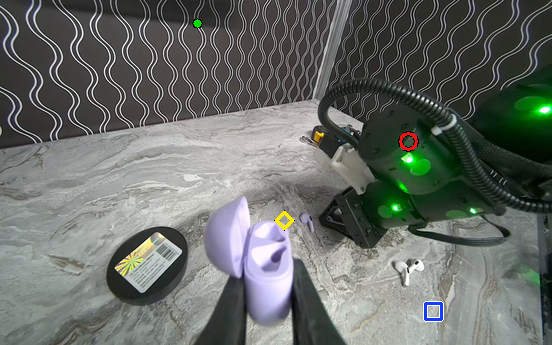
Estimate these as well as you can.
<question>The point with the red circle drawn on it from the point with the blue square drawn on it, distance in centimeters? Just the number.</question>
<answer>24.8</answer>
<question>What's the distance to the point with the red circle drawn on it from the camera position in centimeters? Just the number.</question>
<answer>15.3</answer>
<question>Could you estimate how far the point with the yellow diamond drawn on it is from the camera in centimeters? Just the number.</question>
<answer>33.1</answer>
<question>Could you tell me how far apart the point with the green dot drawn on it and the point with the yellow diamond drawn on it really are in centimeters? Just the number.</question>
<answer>49.7</answer>
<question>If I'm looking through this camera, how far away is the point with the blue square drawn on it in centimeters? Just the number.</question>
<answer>25.5</answer>
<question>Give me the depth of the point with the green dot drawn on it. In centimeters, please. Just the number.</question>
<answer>48.8</answer>
